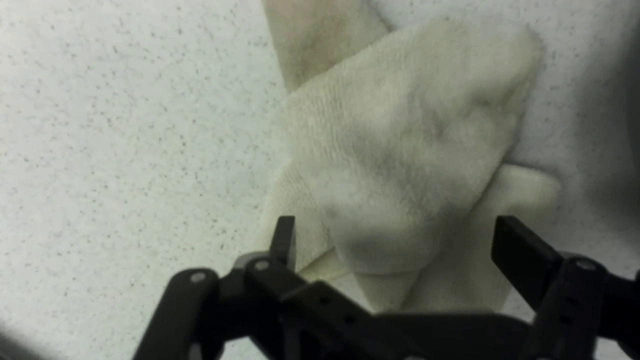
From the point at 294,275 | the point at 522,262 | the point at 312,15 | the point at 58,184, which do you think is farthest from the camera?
the point at 58,184

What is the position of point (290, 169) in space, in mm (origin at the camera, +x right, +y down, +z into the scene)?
(-16, -6, 186)

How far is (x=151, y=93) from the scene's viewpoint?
0.184 metres

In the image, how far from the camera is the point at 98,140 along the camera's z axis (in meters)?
0.193

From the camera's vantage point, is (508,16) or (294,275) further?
(508,16)

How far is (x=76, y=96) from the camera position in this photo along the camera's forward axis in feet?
0.608

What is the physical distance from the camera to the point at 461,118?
0.172 m

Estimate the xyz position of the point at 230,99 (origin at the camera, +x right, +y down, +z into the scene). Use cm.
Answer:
(-4.6, -4.1, 18.5)

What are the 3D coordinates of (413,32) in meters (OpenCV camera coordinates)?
(0.041, -0.066, 0.163)

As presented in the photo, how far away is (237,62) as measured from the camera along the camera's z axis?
0.179 meters

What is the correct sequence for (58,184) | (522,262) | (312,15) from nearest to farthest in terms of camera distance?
(522,262), (312,15), (58,184)

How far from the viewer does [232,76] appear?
7.13 inches

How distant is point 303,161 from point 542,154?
0.126m

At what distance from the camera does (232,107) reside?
0.611 ft

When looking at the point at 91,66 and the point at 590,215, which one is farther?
the point at 590,215

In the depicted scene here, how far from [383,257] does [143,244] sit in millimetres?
138

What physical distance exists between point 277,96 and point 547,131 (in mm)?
139

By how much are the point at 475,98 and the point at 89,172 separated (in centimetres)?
20.2

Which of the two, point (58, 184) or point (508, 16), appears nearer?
point (508, 16)

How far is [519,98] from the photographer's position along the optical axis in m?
0.177

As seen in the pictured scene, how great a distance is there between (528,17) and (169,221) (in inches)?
8.31

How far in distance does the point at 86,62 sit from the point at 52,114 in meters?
0.034

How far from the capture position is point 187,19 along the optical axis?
0.568ft
